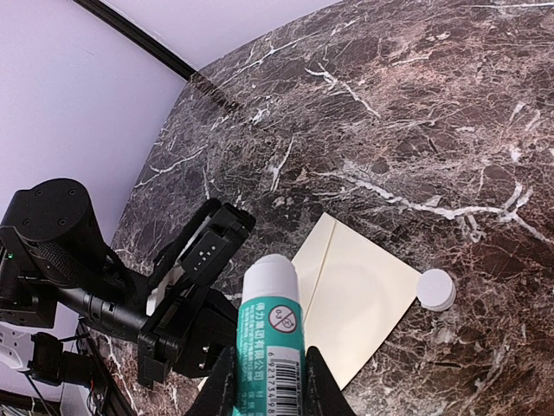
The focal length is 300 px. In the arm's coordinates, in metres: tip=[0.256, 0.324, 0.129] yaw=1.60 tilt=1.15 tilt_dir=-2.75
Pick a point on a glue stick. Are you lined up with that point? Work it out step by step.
Glue stick: at (270, 321)
Spot straight below the gripper: (382, 361)
Gap right in the picture: about 0.008 m, ignoring height (the point only appears left of the landing spot because of the viewpoint)
Gap up in the picture: about 0.011 m
Picture right, in the arm's axes = (cos(yaw), sin(yaw)) = (cos(1.60), sin(1.60)) = (-0.029, 1.000)
Picture up, in the arm's axes = (-sin(yaw), cos(yaw)) = (-1.000, -0.029)
Move = gap right * picture right + gap up * picture up = 0.008 * (-0.029, 1.000) + 0.011 * (-1.000, -0.029) = (-0.011, 0.008) m
Goal = tip + move = (0.256, 0.324) + (-0.011, 0.008) = (0.245, 0.332) m
Distance to move = sqrt((-0.011)^2 + 0.008^2) = 0.014 m
Lined up (within 0.02 m)? 0.014 < 0.02, so yes
